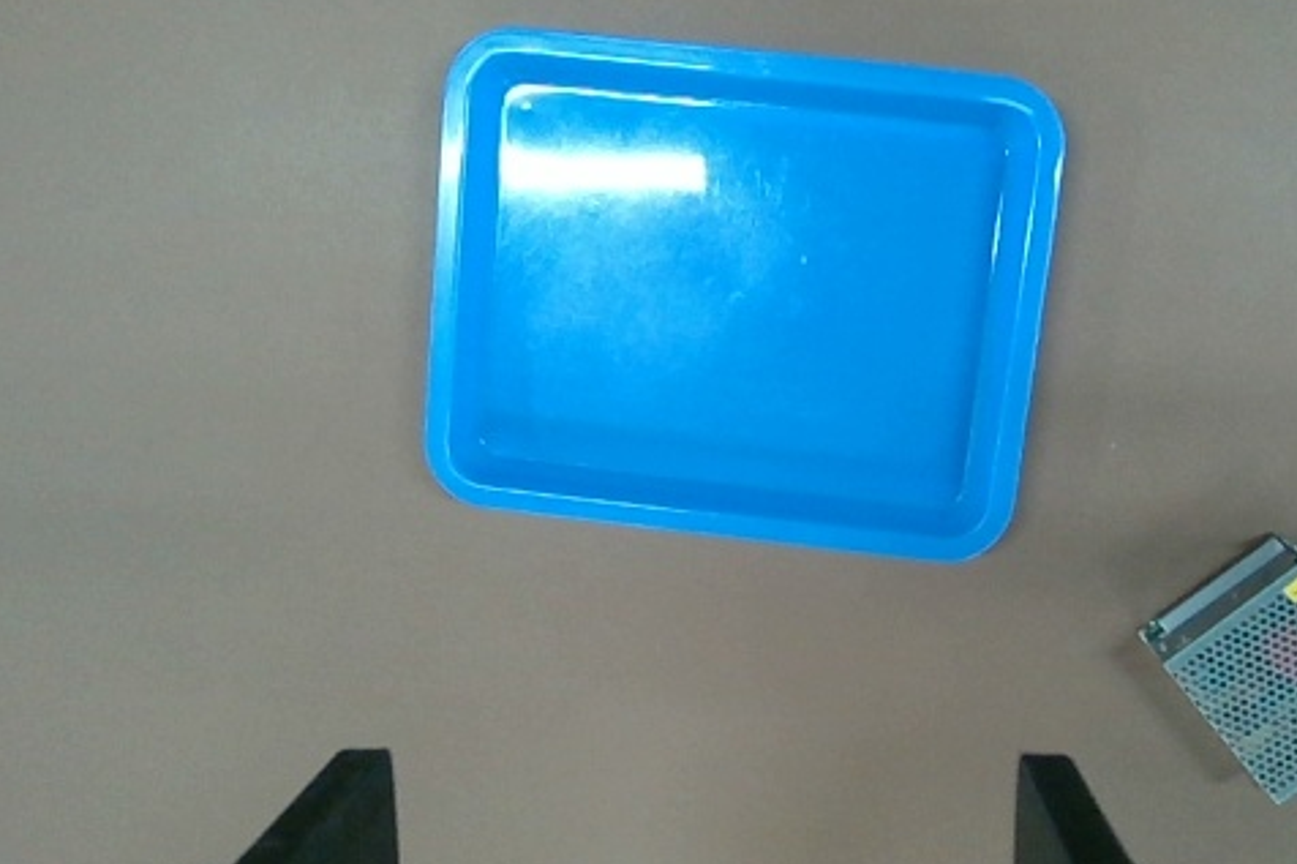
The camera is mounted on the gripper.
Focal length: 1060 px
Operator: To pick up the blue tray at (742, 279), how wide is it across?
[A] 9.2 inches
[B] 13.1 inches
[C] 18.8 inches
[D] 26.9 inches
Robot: [B] 13.1 inches
